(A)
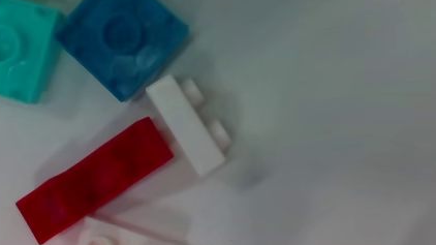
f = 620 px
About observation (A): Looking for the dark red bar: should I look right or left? left
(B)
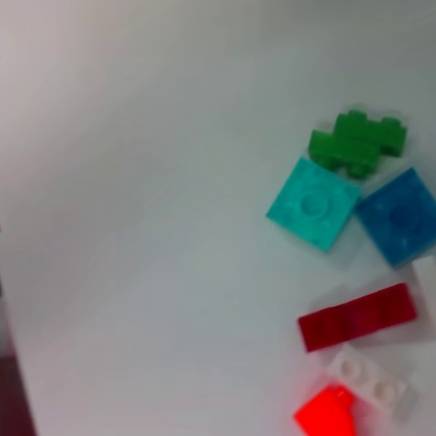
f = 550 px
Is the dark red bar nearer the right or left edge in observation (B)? right
